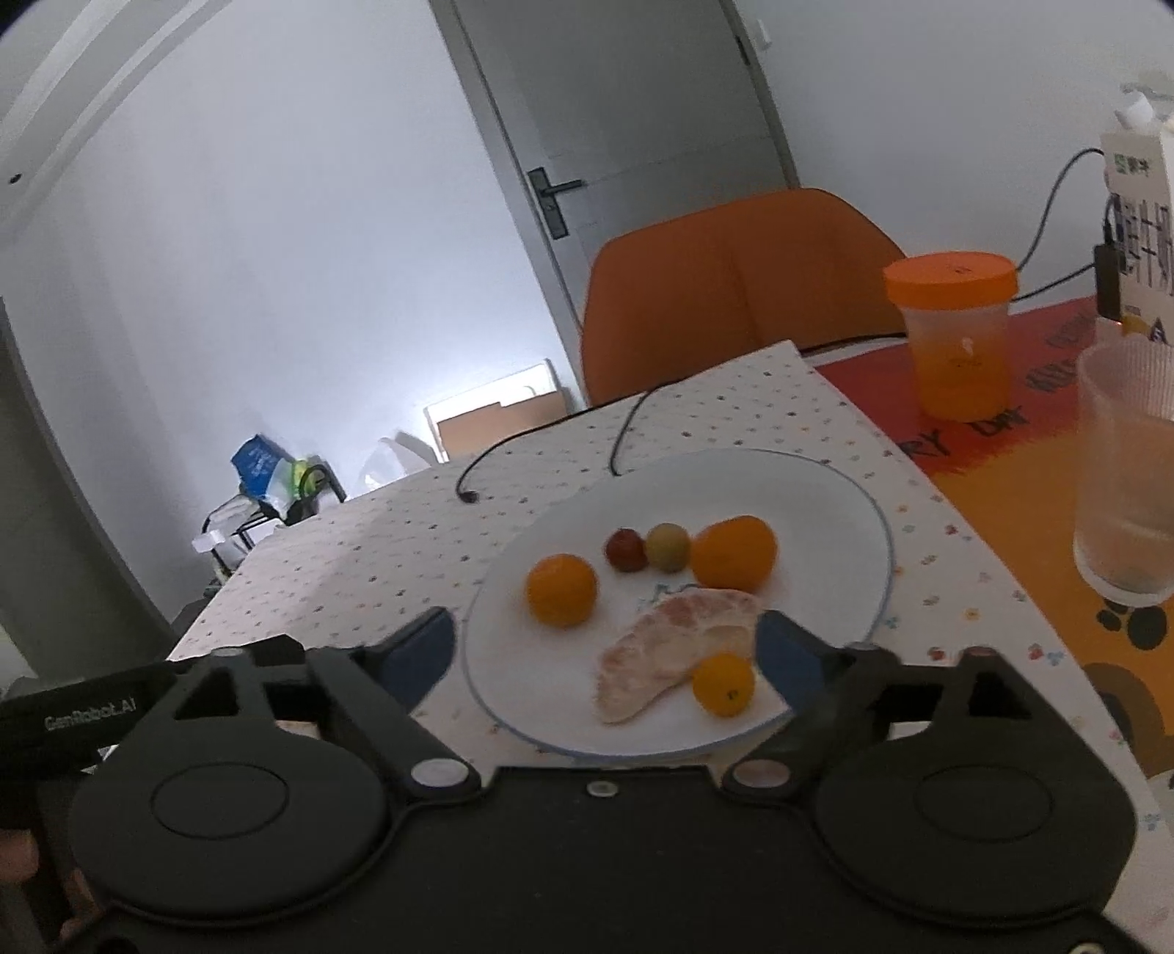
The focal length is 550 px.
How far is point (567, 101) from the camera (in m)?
1.360
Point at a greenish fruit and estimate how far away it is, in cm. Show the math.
Position in the image: (666, 546)
Opposite edges: (668, 522), (668, 573)
Apparent span = 573 − 522 = 51 px
Physical span ≈ 2.8 cm
Depth = focal length × physical span ÷ apparent span = 550 × 2.8 ÷ 51 = 30.2 cm
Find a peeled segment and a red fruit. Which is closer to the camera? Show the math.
Peeled segment: at (676, 654), depth ≈ 22.9 cm
Red fruit: at (626, 550), depth ≈ 30.6 cm
Depths: 22.9 < 30.6
Closer: peeled segment
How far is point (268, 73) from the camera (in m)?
1.217
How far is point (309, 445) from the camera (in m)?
1.878
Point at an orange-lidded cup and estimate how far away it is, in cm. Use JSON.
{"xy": [954, 338], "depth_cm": 30.0}
